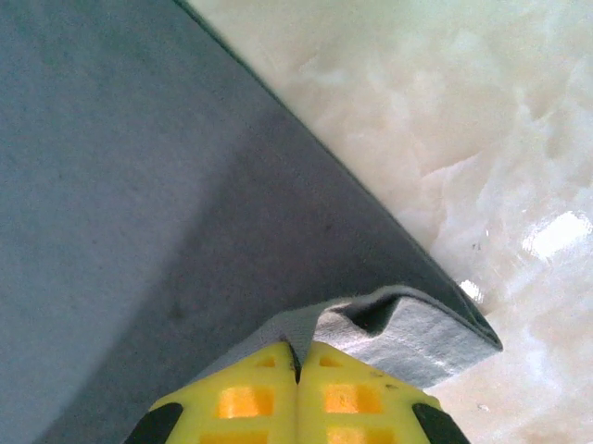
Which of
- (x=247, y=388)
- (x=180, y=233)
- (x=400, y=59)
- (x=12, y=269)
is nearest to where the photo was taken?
(x=247, y=388)

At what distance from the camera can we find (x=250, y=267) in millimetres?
177

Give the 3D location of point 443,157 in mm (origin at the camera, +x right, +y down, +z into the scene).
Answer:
(59, -27, 145)

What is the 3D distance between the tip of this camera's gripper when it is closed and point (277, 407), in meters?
0.03

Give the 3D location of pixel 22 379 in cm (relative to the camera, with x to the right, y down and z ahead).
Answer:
(-17.8, 10.0, 23.4)

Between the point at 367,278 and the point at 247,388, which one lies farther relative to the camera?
the point at 367,278

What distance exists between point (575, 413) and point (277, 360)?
0.584 ft

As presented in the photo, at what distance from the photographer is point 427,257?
6.33 inches

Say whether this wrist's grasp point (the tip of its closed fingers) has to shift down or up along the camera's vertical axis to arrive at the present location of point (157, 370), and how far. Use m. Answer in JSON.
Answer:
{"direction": "down", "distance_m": 0.049}

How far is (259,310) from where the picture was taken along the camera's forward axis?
0.604ft

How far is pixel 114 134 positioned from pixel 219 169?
51 mm

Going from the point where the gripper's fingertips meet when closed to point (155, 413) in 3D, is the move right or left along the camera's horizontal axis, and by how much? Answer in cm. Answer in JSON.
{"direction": "left", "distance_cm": 2.5}

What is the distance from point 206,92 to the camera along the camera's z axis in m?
0.15

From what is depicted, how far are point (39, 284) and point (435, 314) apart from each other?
0.21 meters

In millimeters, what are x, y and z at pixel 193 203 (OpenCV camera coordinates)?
(-48, -11, 170)

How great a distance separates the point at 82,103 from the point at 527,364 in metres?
0.24

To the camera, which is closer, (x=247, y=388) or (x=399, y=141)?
(x=247, y=388)

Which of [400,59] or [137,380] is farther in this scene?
[137,380]

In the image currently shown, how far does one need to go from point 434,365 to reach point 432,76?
0.13 metres

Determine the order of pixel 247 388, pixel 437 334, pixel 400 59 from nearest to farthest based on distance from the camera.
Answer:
pixel 247 388, pixel 400 59, pixel 437 334

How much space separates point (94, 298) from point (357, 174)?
6.22 inches

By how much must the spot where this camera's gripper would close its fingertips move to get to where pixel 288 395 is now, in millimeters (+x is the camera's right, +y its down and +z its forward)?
(-2, -4, -26)

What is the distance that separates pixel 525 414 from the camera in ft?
0.59

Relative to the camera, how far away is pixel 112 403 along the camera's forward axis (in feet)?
0.75

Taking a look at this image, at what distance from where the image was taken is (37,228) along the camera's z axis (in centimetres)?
19.0

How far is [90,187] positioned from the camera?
17.7cm

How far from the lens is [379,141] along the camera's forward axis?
147 mm
